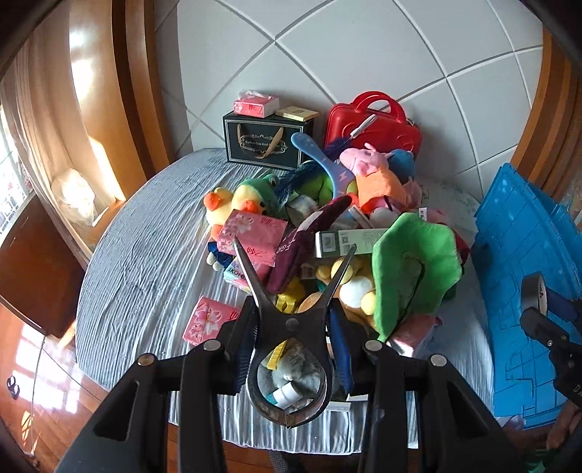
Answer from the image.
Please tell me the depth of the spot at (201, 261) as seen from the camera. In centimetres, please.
I'd estimate 47.3 cm.

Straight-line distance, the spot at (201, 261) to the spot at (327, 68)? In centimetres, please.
It comes to 69.5 cm.

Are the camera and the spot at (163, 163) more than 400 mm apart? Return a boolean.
True

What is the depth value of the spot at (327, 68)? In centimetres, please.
Roughly 55.1 cm.

